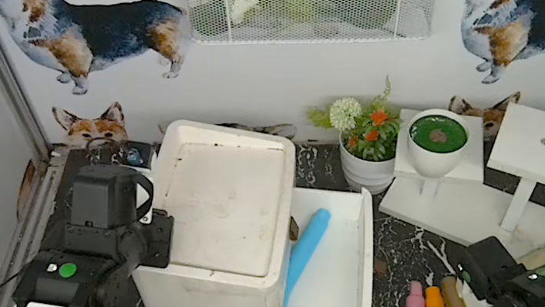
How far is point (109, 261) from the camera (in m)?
0.567
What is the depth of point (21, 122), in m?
1.168
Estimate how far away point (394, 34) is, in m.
0.924
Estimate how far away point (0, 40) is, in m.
1.055
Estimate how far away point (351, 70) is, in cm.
114.0
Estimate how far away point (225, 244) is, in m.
0.787
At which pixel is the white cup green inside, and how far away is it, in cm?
(437, 139), 92.5 cm
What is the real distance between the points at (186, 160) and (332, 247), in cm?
28.8
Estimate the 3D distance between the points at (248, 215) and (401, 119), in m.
0.386
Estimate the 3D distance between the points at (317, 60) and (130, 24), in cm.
35.2
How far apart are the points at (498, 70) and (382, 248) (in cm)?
42.8
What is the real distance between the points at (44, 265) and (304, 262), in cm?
48.9
